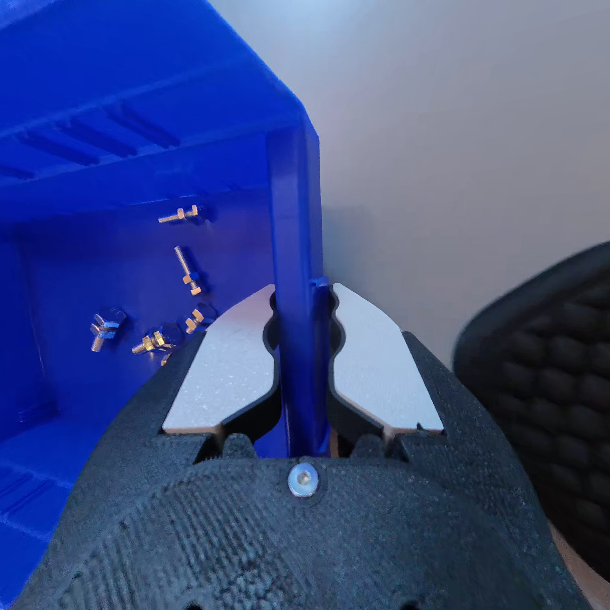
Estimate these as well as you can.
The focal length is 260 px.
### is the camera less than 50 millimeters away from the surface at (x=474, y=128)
no

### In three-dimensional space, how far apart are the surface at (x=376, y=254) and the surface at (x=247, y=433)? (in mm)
121 millimeters

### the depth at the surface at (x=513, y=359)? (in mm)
127 millimeters

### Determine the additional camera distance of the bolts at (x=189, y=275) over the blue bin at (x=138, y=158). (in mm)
44 millimeters

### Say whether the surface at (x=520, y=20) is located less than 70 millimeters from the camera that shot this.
no

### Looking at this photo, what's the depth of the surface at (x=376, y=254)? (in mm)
153 millimeters

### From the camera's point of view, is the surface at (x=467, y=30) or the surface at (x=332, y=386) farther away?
the surface at (x=467, y=30)

